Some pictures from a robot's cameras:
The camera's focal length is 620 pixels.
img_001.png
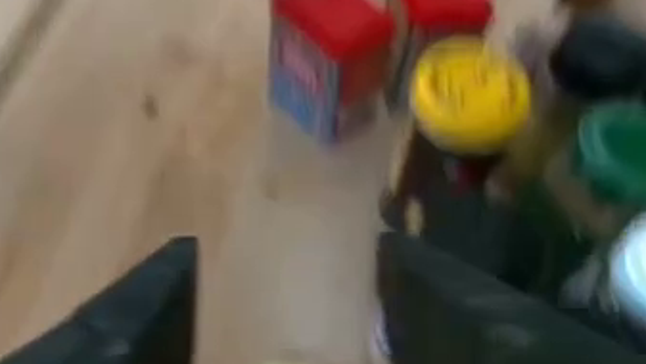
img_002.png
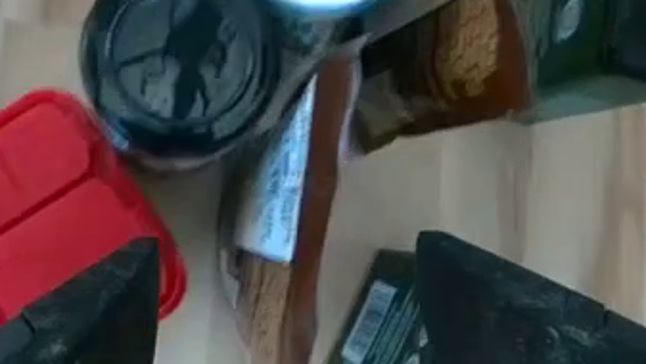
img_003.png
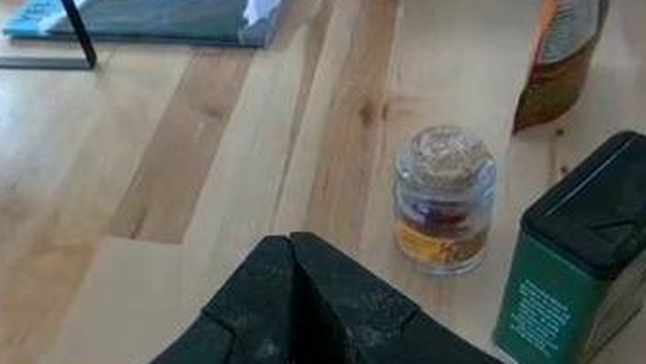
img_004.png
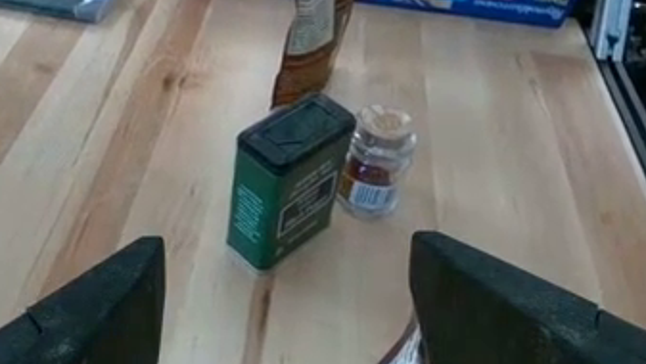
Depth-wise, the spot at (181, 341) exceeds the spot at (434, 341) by 0.199m.
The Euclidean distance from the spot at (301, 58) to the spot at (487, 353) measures 0.341m.
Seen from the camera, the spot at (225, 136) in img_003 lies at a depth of 0.360m.
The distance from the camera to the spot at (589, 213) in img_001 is 0.278m.
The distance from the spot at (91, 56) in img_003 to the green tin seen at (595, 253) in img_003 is 0.341m.
